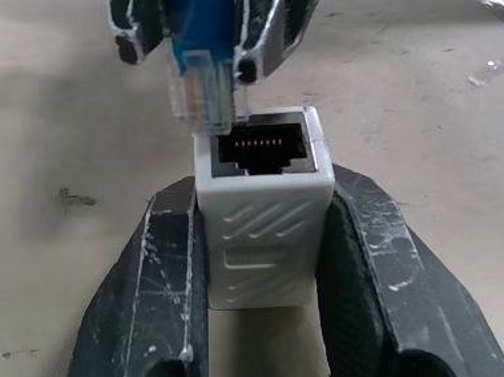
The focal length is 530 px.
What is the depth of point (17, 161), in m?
0.12
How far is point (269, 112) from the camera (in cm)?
8.8
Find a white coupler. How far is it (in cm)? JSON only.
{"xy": [261, 226], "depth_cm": 8.0}
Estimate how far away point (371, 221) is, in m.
0.07
